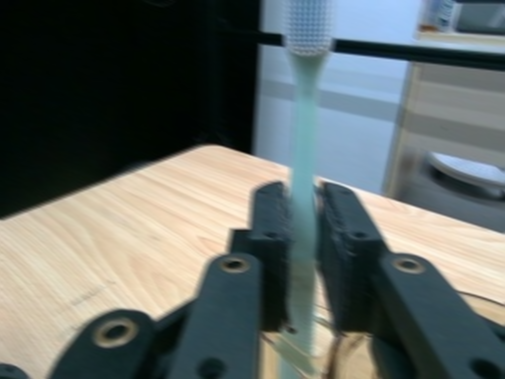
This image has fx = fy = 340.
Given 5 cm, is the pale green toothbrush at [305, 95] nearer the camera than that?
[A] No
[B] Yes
A
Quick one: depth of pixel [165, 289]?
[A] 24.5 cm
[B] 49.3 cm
A
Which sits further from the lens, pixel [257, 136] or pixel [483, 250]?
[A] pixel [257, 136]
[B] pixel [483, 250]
A
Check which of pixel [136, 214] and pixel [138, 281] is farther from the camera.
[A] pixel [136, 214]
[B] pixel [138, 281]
A
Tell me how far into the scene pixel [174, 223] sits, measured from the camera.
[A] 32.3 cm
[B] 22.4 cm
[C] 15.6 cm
A
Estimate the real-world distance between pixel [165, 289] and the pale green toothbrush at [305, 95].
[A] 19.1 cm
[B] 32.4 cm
A
